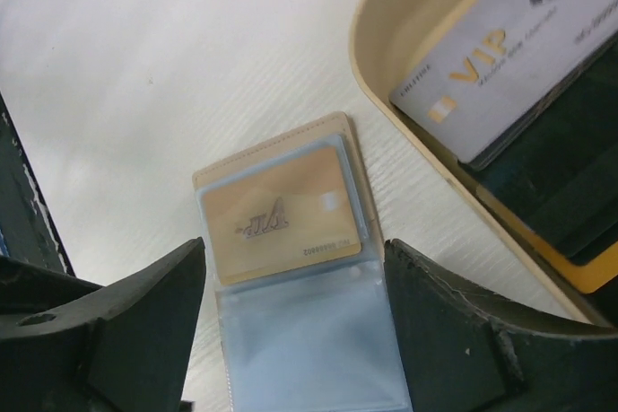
Prompt: So how far away from us is the gold card near [279, 218] in this picture?
(a) 66.6 centimetres (b) 11.4 centimetres (c) 20.5 centimetres (d) 36.9 centimetres
Response: (c)

Prompt: Depth to the white-grey card near [530, 30], please.
(a) 15.2 centimetres (b) 32.3 centimetres
Response: (a)

Prompt: What's the minimum gripper opening that fits around the gold card near [279, 218]?
(a) 5.7 centimetres (b) 35.8 centimetres (c) 19.4 centimetres (d) 10.5 centimetres
Response: (a)

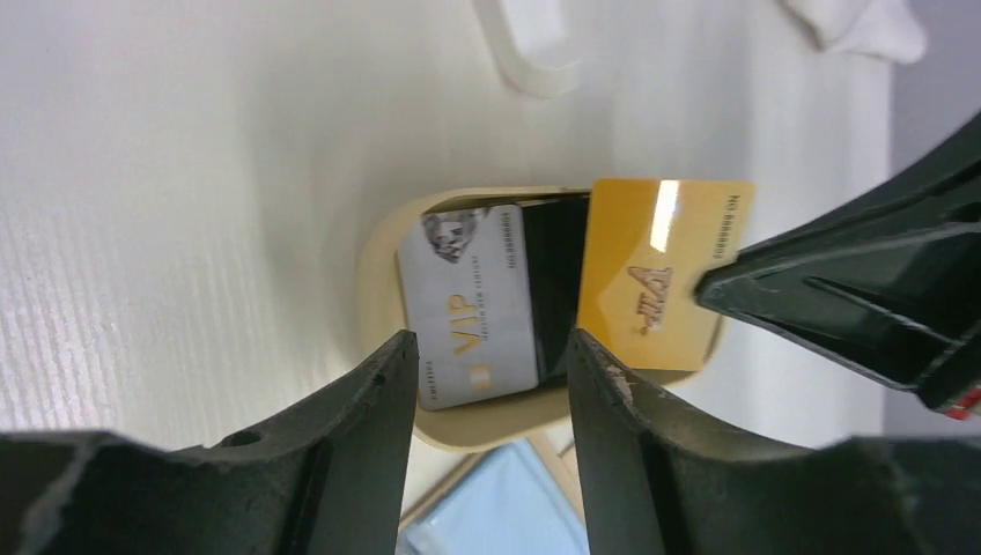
Prompt: So how far away from us is the gold-yellow plastic credit card in this picture?
(a) 31.5 centimetres (b) 17.5 centimetres
Response: (b)

Prompt: Depth to the white-grey card printed VIP, please.
(a) 21.4 centimetres (b) 12.1 centimetres (c) 37.9 centimetres
Response: (a)

Prompt: What's the minimum gripper opening that fits around the white-grey card printed VIP?
(a) 3.2 centimetres (b) 9.3 centimetres (c) 15.8 centimetres (d) 5.5 centimetres
Response: (d)

